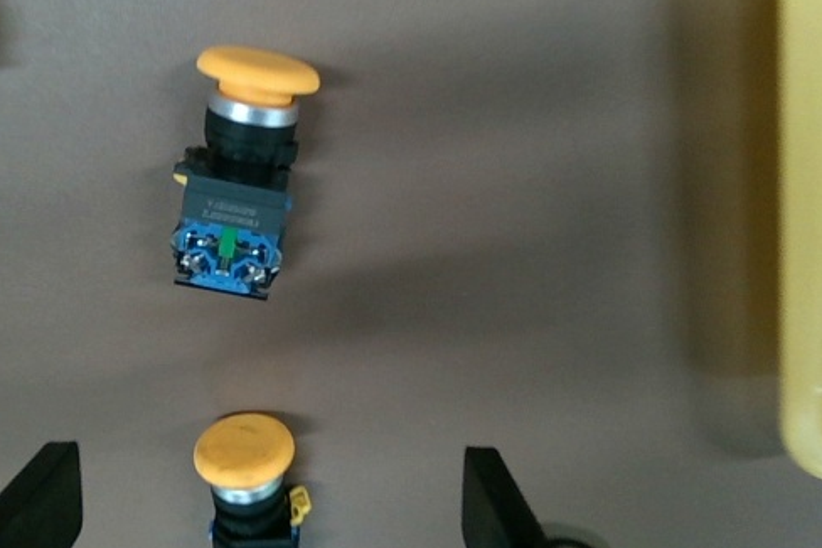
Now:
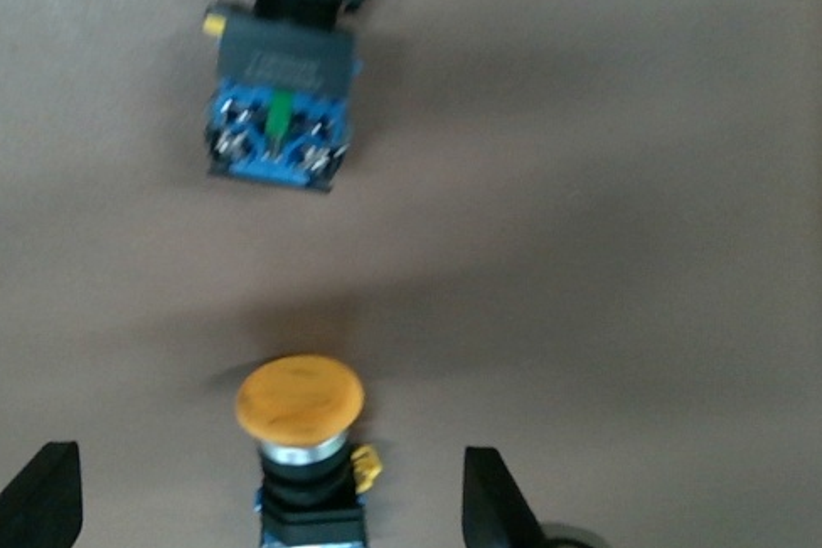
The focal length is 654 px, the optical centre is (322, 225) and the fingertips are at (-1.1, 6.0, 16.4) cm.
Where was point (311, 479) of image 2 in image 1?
[253, 514]
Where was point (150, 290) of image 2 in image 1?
[127, 362]
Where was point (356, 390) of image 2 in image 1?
[289, 443]
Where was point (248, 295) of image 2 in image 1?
[204, 368]
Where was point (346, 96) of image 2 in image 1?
[277, 232]
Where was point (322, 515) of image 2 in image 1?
[260, 543]
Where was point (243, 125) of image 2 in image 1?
[200, 249]
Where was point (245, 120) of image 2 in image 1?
[202, 245]
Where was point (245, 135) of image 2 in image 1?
[202, 256]
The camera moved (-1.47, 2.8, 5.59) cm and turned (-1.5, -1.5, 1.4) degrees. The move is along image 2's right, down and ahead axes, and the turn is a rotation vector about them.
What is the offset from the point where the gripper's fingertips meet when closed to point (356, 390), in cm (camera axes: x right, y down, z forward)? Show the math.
Same point in image 1: (289, 443)
Lens distortion: small
With the camera's turn undone = (289, 443) rotated by (1.5, 1.5, -1.4) degrees = (311, 424)
Disparity in x = 311 − 356 = -45 px
Pixels from centre = 311 − 322 = -11 px
Depth = (focal length × move right − pixels from centre × move ahead) ÷ disparity = (654 × (-1.47) − (-11) × 5.59) ÷ (-45) = (-961.38 − (-61.49)) ÷ (-45) = -899.89 ÷ (-45) = 20.0 cm
Right of the camera = (x − centre x) × depth ÷ focal length = (356 − 322) × 20.0 ÷ 654 = 1.0 cm
Down from the camera = (y − centre y) × depth ÷ focal length = (390 − 225) × 20.0 ÷ 654 = 5.0 cm
From the fingertips = (right, down, depth) − fingertips = (1.0, 5.0, 20.0) − (-1.1, 6.0, 16.4) = (2.1, -1.0, 3.6) cm
If I closed now, would that point be between the fingertips? no
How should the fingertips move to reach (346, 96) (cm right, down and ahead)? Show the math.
Same point in image 1: (277, 232)
Lens distortion: small
With the camera's turn undone = (277, 232) rotated by (1.5, 1.5, -1.4) degrees = (294, 216)
Disparity in y = 216 − 96 = 120 px
Pixels from centre = 216 − 225 = -9 px
Depth = (focal length × move down − pixels from centre × move ahead) ÷ disparity = (654 × 2.8 − (-9) × 5.59) ÷ 120 = (1831.2 − (-50.31)) ÷ 120 = 1881.51 ÷ 120 = 15.7 cm
Right of the camera = (x − centre x) × depth ÷ focal length = (346 − 322) × 15.7 ÷ 654 = 0.6 cm
Down from the camera = (y − centre y) × depth ÷ focal length = (96 − 225) × 15.7 ÷ 654 = -3.1 cm
From the fingertips = (right, down, depth) − fingertips = (0.6, -3.1, 15.7) − (-1.1, 6.0, 16.4) = (1.7, -9.1, -0.7) cm
If I closed now, would that point be between the fingertips? no
